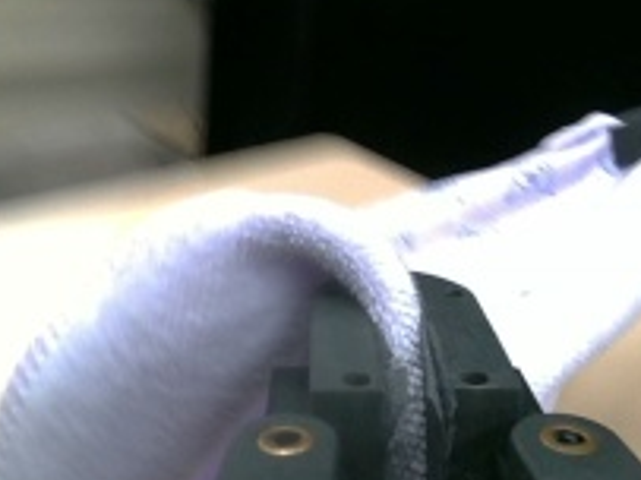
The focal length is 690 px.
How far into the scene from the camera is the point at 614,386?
50.7 centimetres

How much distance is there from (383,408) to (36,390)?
0.063m

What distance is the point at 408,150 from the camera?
1366mm

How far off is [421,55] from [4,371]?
3.452ft

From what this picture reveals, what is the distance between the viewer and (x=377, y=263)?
0.103 meters

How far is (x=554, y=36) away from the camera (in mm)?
1145

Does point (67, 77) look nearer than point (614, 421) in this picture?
No

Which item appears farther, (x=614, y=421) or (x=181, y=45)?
(x=181, y=45)

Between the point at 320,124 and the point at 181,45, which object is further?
the point at 181,45

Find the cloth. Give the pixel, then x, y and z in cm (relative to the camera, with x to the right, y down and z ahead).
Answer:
(175, 320), at (-2.4, 1.4, 11.5)

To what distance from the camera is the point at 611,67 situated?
43.52 inches

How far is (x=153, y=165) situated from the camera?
7.364ft

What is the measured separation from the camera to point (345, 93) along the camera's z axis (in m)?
1.413

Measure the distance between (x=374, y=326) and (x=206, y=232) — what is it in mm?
34

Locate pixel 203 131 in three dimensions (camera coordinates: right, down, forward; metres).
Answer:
(-0.282, -0.260, 1.680)

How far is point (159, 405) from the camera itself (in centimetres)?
12.0

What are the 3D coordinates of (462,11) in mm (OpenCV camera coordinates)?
(248, -398, 1225)

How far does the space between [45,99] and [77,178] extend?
39.4 centimetres
